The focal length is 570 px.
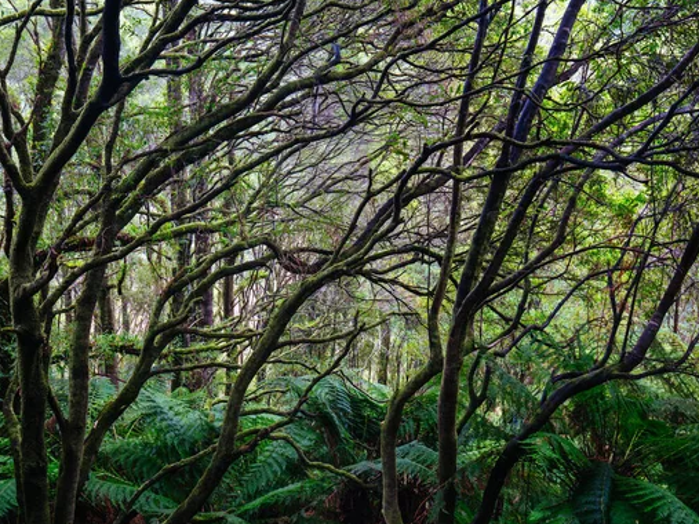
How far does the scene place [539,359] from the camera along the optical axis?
2.70 metres

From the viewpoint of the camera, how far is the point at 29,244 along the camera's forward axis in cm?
240

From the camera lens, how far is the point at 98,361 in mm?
5754

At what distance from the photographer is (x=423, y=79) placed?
3649 millimetres

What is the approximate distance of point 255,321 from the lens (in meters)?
7.08

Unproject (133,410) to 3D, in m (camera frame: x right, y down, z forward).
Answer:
(-1.67, 1.14, 4.36)

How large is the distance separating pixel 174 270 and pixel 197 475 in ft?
7.96

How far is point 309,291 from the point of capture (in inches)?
101

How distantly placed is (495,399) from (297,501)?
1.65 metres

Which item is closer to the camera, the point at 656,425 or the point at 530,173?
the point at 656,425

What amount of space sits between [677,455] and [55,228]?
500 cm

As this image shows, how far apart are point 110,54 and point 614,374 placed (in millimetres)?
1977

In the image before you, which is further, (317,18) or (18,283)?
(317,18)

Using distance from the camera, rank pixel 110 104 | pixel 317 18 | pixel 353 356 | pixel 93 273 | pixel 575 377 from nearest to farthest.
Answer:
pixel 110 104, pixel 575 377, pixel 93 273, pixel 317 18, pixel 353 356

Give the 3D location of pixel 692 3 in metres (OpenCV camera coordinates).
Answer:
(1.48, -1.12, 2.52)

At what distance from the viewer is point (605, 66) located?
10.7 ft

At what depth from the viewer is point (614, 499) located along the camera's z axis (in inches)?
91.4

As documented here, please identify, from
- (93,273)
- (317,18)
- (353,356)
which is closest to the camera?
(93,273)

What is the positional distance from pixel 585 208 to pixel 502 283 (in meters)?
2.14

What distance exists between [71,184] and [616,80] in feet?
13.6

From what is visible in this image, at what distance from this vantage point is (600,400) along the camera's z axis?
2.75m

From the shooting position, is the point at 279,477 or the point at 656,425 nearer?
the point at 656,425

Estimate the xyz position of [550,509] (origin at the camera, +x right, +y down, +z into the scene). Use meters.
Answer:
(0.82, 1.01, 2.36)
